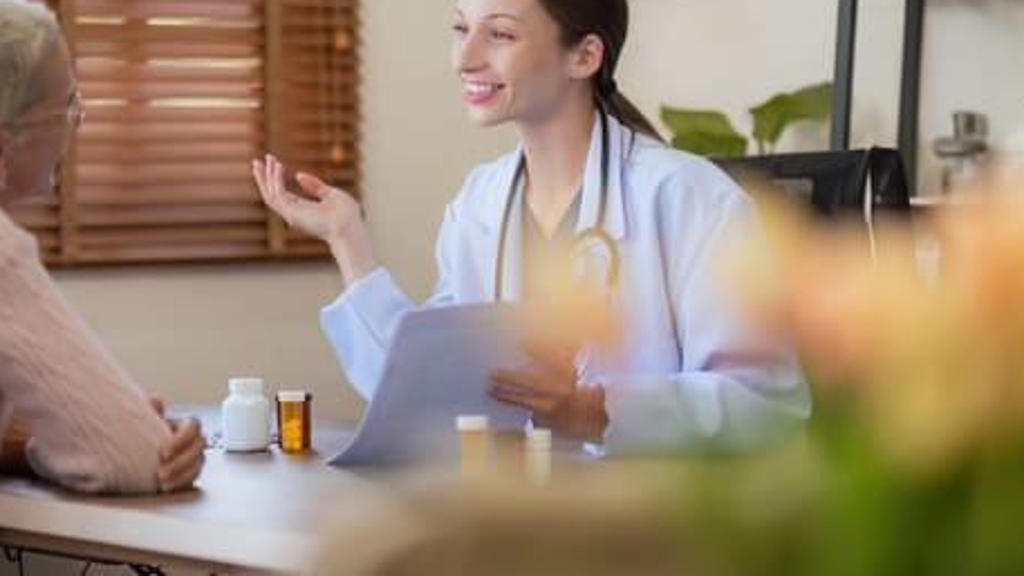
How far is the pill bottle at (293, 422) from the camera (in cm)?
280.5
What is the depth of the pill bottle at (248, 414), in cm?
280.3
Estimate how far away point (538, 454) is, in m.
2.273
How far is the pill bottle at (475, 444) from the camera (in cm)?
229.1
